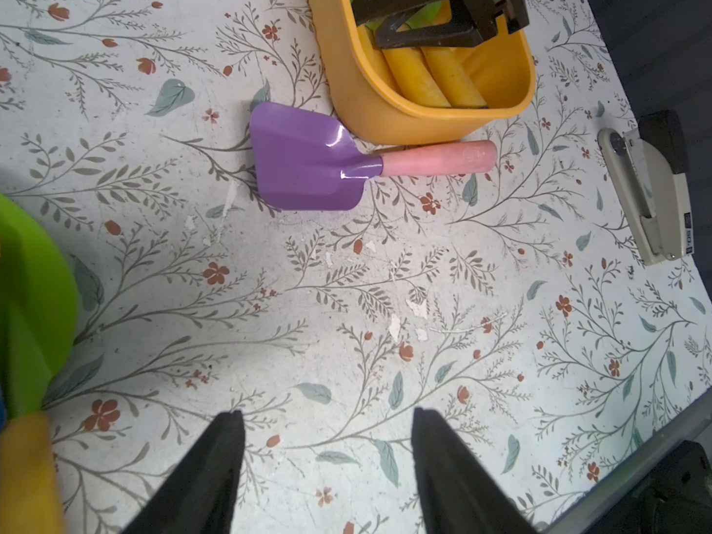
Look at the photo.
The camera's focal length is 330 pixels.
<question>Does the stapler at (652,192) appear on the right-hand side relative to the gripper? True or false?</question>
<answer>true</answer>
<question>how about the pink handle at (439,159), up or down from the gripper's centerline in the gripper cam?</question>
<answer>up</answer>
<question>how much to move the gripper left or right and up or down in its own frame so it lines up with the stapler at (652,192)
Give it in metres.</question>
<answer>right by 0.353 metres, then down by 0.026 metres</answer>
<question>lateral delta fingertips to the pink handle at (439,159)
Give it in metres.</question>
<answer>right by 0.092 metres</answer>
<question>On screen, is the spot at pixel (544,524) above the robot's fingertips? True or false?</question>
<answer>false</answer>
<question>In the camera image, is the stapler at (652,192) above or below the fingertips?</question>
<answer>above</answer>
